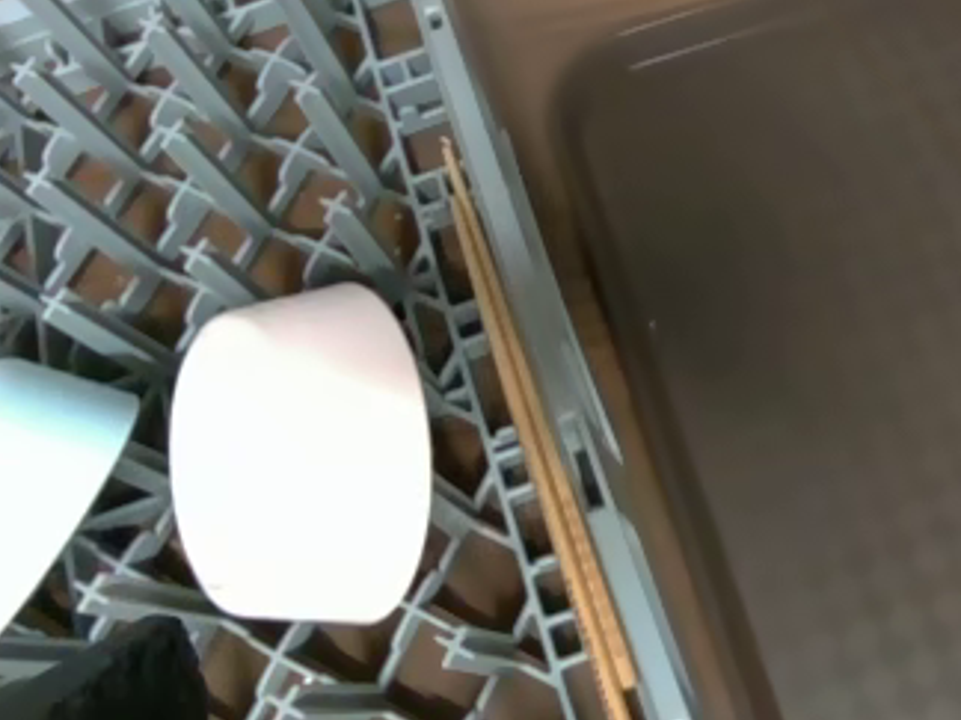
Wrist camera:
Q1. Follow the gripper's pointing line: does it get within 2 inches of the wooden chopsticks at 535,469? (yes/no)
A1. No

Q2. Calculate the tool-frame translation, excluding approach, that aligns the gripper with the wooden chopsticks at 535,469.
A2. Left: 1.2 inches, down: 5.3 inches

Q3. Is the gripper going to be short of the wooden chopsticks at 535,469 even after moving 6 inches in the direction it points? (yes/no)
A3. Yes

